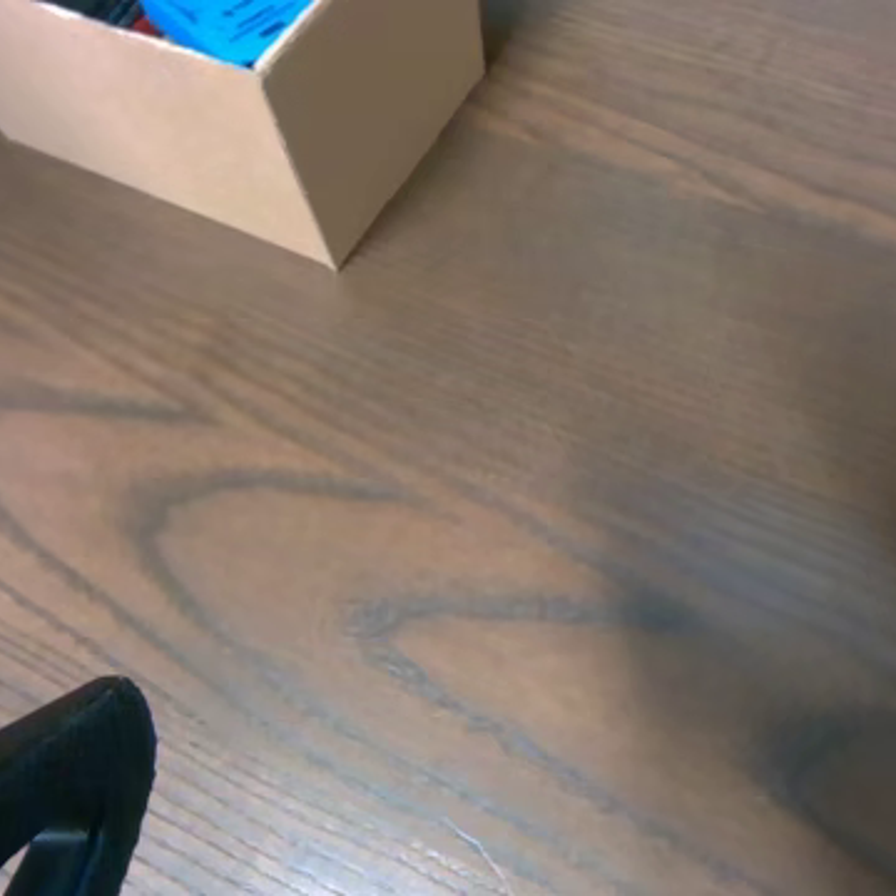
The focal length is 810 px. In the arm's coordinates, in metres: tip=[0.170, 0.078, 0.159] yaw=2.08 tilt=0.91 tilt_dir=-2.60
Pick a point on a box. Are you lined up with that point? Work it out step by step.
Box: pixel (125, 113)
Going straight down, the gripper lands at: (564, 817)
Error right in the picture: about -0.166 m
Error up in the picture: about 0.242 m
Picture right, in the arm's axes = (cos(yaw), sin(yaw)) = (cos(2.08), sin(2.08)) = (-0.487, 0.873)
Picture up, in the arm's axes = (-sin(yaw), cos(yaw)) = (-0.873, -0.487)
Move = error right * picture right + error up * picture up = -0.166 * (-0.487, 0.873) + 0.242 * (-0.873, -0.487) = (-0.130, -0.263) m
Goal = tip + move = (0.170, 0.078) + (-0.130, -0.263) = (0.040, -0.185) m
Distance to move = sqrt((-0.130)^2 + (-0.263)^2) = 0.293 m
Lined up (within 0.02 m)? 0.293 >= 0.02, so no
